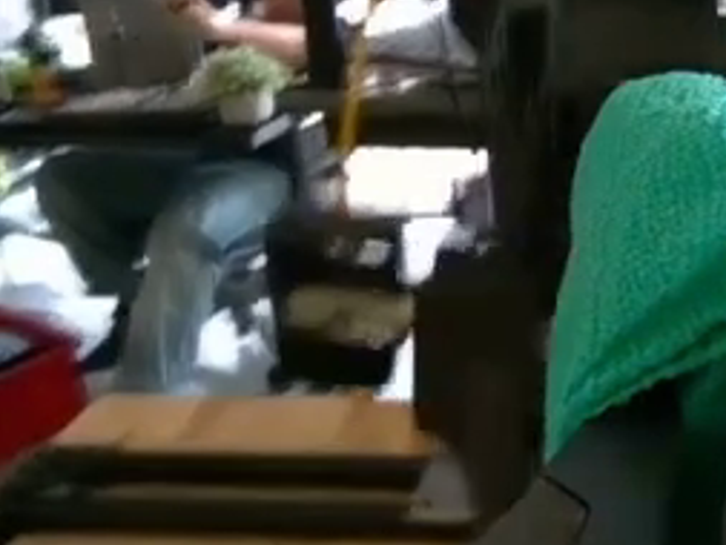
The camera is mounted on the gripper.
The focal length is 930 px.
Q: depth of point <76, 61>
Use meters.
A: about 2.36 metres
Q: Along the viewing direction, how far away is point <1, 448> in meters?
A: about 2.39 metres
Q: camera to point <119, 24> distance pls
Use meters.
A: about 2.23 metres
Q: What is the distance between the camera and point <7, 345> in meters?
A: about 2.59 metres
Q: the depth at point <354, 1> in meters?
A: about 1.03 metres
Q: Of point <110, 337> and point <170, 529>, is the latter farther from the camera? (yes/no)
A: no
